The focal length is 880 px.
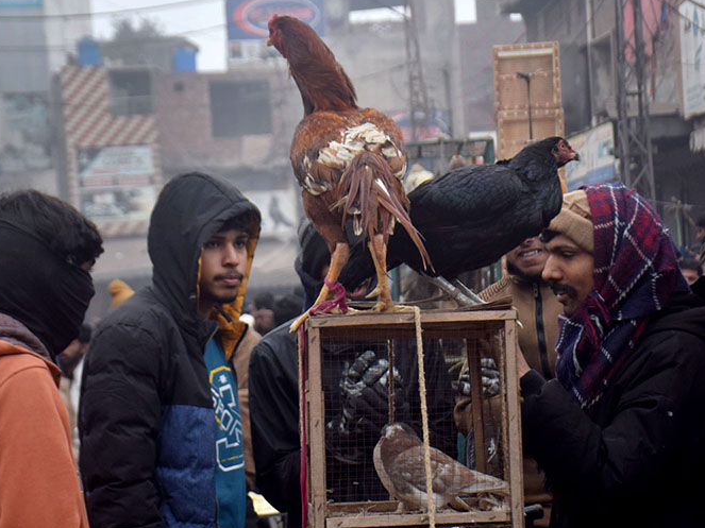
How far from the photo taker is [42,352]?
206 centimetres

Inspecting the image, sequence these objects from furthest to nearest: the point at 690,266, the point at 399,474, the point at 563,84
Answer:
1. the point at 563,84
2. the point at 690,266
3. the point at 399,474

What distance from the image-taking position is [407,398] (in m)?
2.66

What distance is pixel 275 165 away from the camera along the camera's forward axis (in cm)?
3118

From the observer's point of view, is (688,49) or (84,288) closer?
(84,288)

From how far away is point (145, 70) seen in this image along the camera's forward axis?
100 ft

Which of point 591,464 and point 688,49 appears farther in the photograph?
point 688,49

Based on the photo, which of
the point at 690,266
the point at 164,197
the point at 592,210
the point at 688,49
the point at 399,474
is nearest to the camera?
the point at 399,474

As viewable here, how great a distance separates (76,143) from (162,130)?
296 cm

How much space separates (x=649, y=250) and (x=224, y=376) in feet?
4.59

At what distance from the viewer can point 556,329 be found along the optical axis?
346cm

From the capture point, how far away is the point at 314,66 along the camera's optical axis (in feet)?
8.44

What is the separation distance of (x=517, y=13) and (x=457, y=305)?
39.8 feet

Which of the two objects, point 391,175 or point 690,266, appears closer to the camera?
point 391,175

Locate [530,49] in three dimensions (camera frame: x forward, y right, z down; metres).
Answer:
(8.33, 1.68, -2.03)

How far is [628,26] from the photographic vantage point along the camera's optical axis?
10.3 m

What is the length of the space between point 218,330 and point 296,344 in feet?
0.94

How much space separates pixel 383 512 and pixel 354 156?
868 millimetres

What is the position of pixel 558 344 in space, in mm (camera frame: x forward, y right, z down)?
(2577, 604, 236)

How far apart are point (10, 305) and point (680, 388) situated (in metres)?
1.64

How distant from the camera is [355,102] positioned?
101 inches

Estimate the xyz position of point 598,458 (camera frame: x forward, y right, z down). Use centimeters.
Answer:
(209, 58, 46)

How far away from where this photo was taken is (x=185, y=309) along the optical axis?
274 cm
